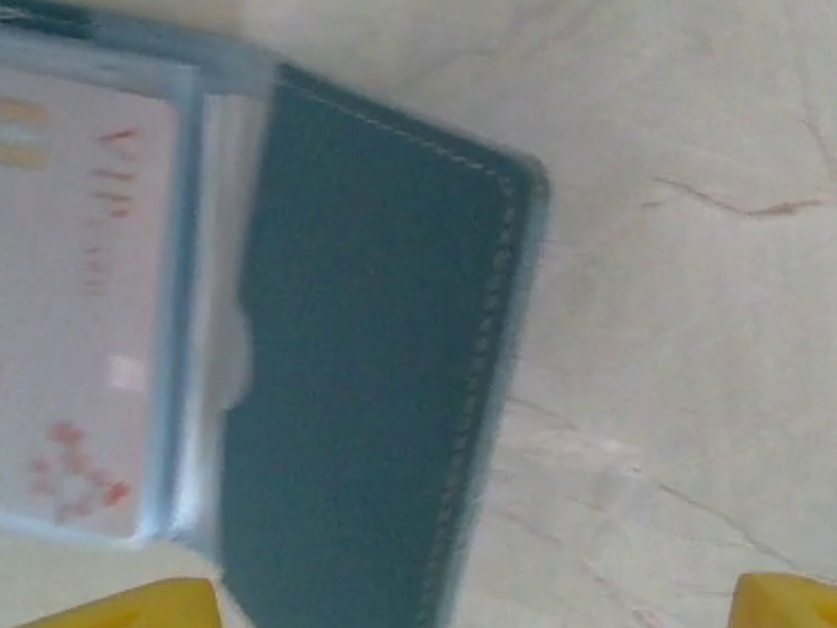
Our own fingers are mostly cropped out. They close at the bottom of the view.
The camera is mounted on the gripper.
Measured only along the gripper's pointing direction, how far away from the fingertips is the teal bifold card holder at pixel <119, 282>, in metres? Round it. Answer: 0.07 m
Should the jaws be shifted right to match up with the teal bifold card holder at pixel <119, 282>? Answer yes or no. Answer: no
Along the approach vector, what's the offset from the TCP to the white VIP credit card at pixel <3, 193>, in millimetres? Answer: 76 mm
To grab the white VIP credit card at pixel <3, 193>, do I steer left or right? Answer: left
